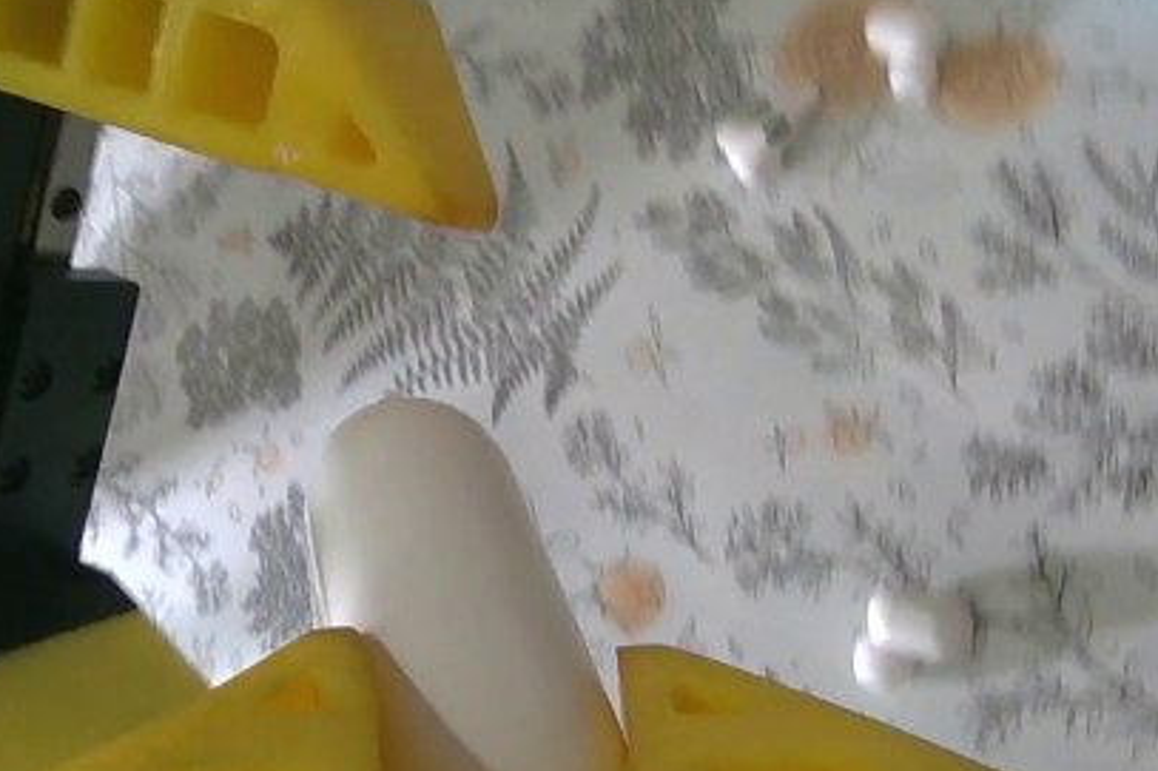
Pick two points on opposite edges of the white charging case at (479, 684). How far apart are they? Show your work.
True size ≈ 1.7 cm
Edges: (379, 705), (593, 661)
Size in pixels = √((593 − 379)² + (705 − 661)²) = 218 px
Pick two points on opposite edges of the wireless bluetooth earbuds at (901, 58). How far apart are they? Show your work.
True size ≈ 2.5 cm
Edges: (901, 7), (901, 103)
Size in pixels = 103 − 7 = 96 px
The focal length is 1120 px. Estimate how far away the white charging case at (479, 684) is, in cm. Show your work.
Distance from the camera = focal length × true size ÷ size in pixels = 1120 × 1.7 ÷ 218 = 8.7 cm
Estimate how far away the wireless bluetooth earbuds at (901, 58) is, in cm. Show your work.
Distance from the camera = focal length × true size ÷ size in pixels = 1120 × 2.5 ÷ 96 = 29.2 cm
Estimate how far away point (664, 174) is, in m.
0.33
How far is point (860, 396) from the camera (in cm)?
27.3
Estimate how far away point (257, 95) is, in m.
0.12
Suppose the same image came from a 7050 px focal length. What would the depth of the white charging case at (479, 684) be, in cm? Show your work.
Distance from the camera = focal length × true size ÷ size in pixels = 7050 × 1.7 ÷ 218 = 55.0 cm
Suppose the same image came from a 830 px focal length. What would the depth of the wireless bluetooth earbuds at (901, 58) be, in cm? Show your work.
Distance from the camera = focal length × true size ÷ size in pixels = 830 × 2.5 ÷ 96 = 21.6 cm
